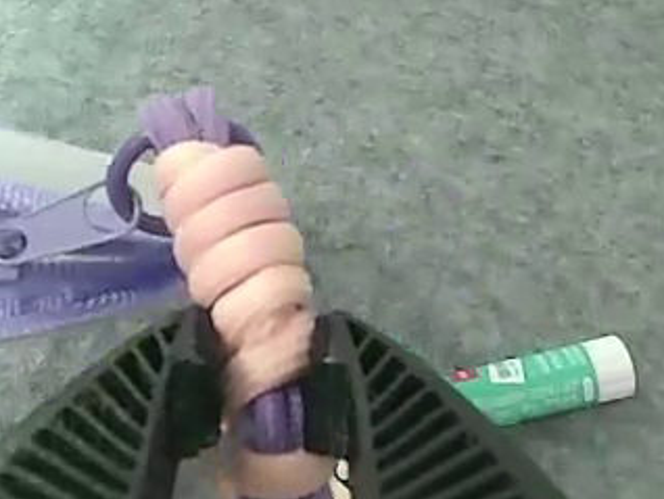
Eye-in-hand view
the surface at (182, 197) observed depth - 138 mm
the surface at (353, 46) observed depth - 404 mm
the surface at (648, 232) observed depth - 348 mm
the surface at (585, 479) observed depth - 301 mm
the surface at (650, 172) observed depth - 362 mm
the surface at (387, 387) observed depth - 118 mm
